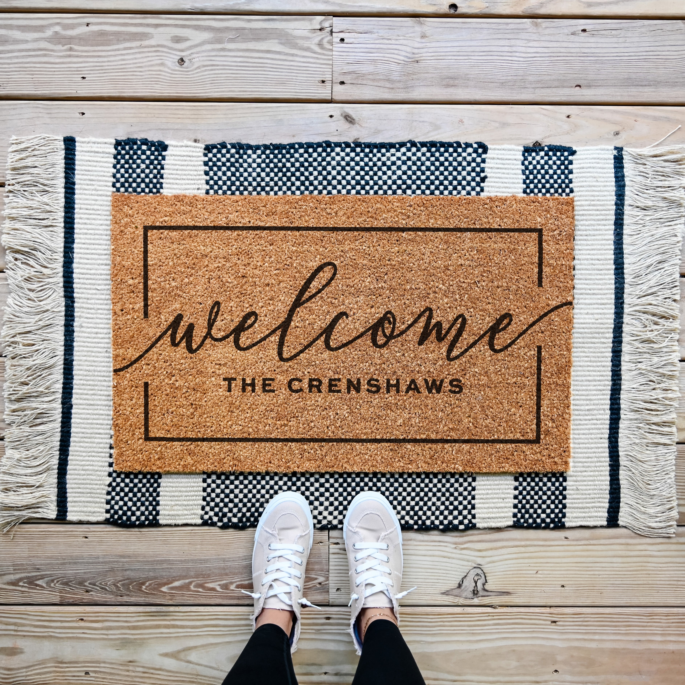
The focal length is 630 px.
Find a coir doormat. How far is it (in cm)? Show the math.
Position in the image: (341, 331)
Opposite edges: (112, 331), (570, 331)
Apparent size = 570 - 112 = 458 px
Physical size ≈ 75.8 cm
Distance = focal length × physical size / apparent size = 630 × 75.8 / 458 = 104.3 cm
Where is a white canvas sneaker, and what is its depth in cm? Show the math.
Position in the image: (282, 557)
Opposite edges: (289, 491), (290, 648)
Apparent size = √((290 - 289)² + (648 - 491)²) = 157 px
Physical size ≈ 25.6 cm
Distance = focal length × physical size / apparent size = 630 × 25.6 / 157 = 102.7 cm
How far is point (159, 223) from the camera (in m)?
1.044
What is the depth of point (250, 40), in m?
1.055
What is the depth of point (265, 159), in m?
1.054
